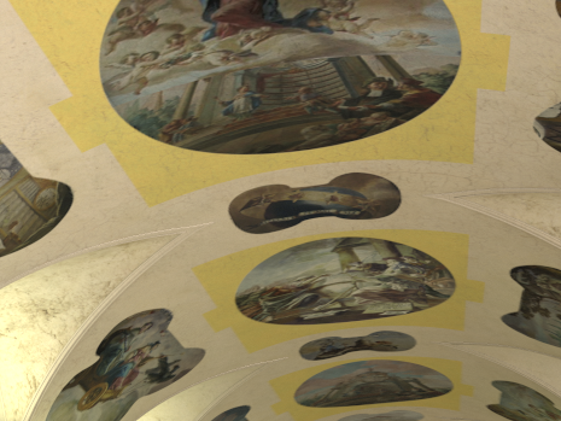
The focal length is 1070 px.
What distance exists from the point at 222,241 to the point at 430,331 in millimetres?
6900

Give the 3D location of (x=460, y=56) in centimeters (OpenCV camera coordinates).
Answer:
(186, -160, 1136)

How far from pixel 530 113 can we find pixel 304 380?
13.6 metres

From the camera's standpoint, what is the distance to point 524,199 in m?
14.8

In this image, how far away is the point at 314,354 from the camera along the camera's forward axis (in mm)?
22755

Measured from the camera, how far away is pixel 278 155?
13748 mm

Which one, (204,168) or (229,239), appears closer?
(204,168)

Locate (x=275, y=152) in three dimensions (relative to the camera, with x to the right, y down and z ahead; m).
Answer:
(-0.07, -0.73, 13.67)

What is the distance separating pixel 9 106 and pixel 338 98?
3.79m

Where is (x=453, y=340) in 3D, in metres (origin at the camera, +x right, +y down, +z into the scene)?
(3.46, 2.63, 21.84)

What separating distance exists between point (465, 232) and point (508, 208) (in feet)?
3.92

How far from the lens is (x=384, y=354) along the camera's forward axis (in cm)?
2333

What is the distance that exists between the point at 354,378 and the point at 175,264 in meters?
10.1

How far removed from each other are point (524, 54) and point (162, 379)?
1130 cm

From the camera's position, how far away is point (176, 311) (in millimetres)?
17865

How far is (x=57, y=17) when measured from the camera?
1006cm

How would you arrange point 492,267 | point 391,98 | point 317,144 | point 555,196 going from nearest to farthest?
1. point 391,98
2. point 317,144
3. point 555,196
4. point 492,267

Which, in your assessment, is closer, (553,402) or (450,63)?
(450,63)

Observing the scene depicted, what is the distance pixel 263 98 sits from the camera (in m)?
12.3

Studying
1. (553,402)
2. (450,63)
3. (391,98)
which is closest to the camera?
(450,63)

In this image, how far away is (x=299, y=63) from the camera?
38.3 ft

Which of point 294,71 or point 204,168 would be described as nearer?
point 294,71

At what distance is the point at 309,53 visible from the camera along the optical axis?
37.7 ft
